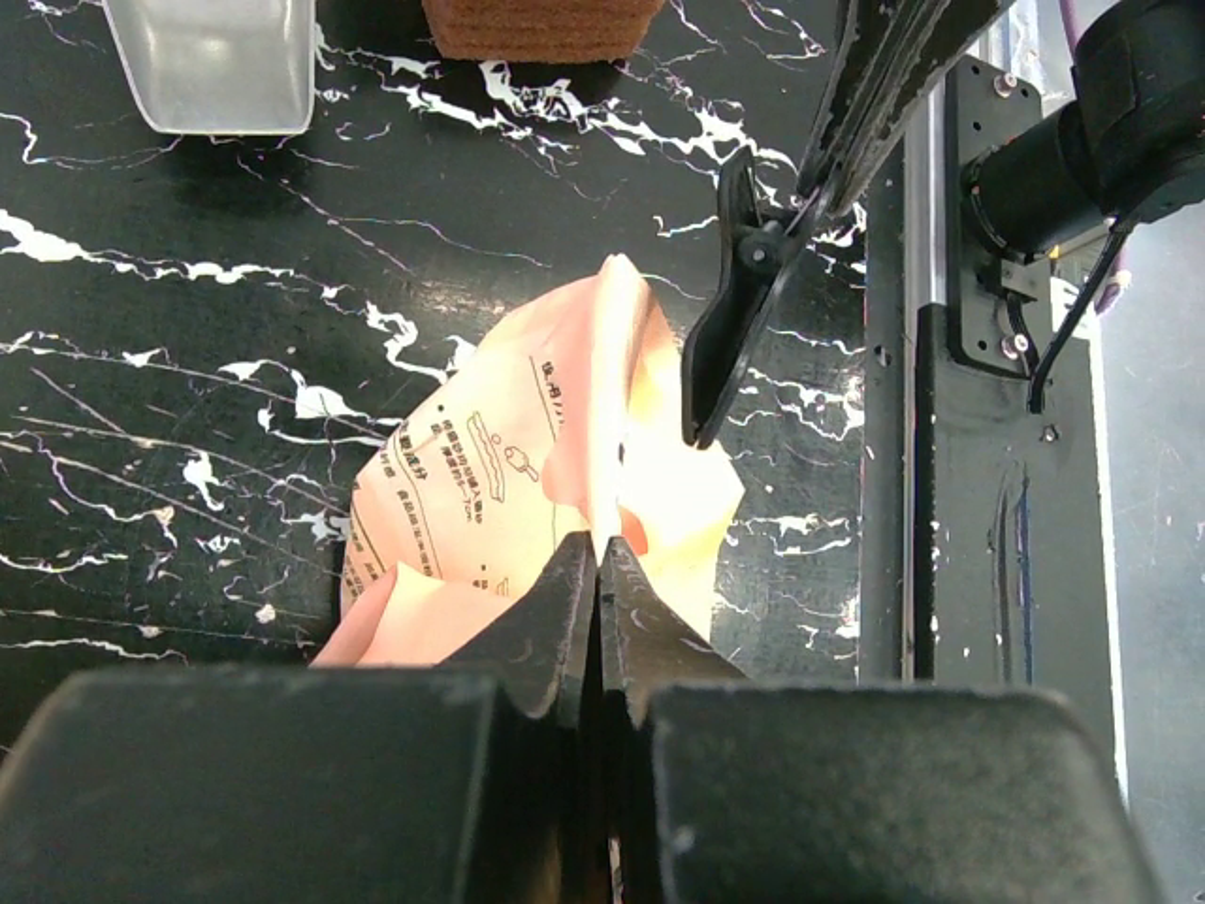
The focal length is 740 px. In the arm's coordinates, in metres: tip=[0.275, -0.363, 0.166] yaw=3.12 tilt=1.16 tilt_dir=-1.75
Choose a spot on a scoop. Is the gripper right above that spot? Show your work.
Scoop: pixel (215, 66)
Spot straight below the gripper: (469, 602)
Offset right in the image ~ -0.113 m
Offset up in the image ~ 0.200 m
Image right, in the arm's axes = (cos(yaw), sin(yaw)) = (cos(3.12), sin(3.12)) = (-1.000, 0.022)
Image up, in the arm's axes = (-sin(yaw), cos(yaw)) = (-0.022, -1.000)
Move = offset right * image right + offset up * image up = -0.113 * (-1.000, 0.022) + 0.200 * (-0.022, -1.000) = (0.109, -0.202) m
Goal = tip + move = (0.275, -0.363) + (0.109, -0.202) = (0.384, -0.565) m
Distance to move = sqrt(0.109**2 + (-0.202)**2) = 0.230 m
Lined up (within 0.02 m)? 0.230 >= 0.02, so no
